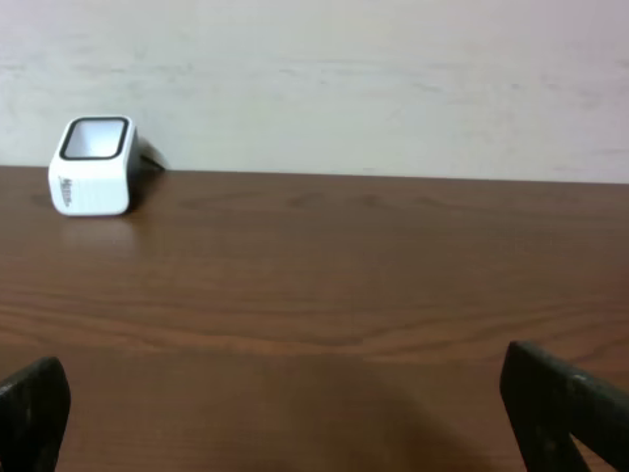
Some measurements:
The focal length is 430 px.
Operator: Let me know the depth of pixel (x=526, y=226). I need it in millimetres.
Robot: 513 millimetres
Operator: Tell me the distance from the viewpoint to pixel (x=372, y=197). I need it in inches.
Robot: 21.9 inches
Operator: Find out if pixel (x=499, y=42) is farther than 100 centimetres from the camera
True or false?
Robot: false
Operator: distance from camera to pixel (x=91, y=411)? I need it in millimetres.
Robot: 264 millimetres
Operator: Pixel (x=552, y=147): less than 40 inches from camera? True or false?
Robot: true
